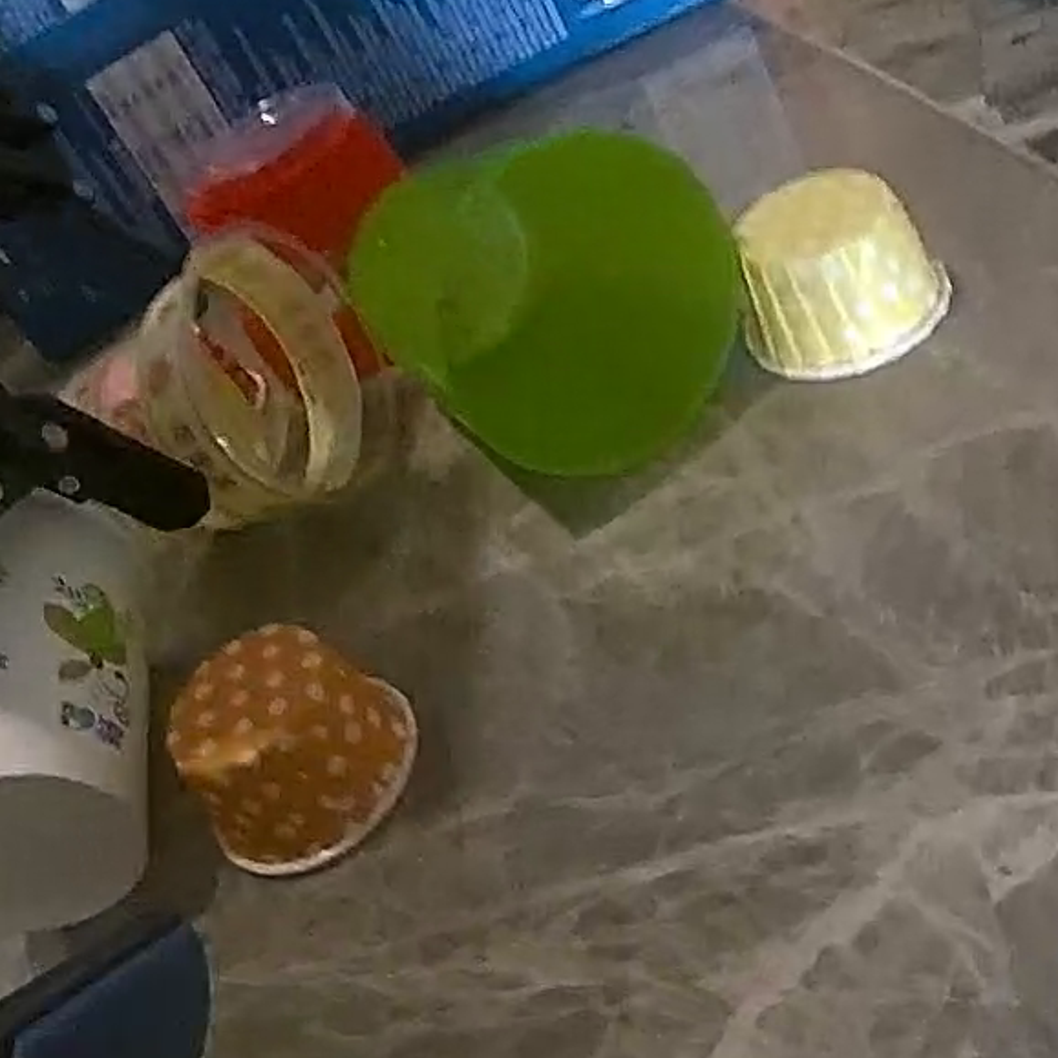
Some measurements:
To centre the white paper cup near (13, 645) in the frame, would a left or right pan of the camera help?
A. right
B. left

B.

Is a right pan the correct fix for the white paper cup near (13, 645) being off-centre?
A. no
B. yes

A.

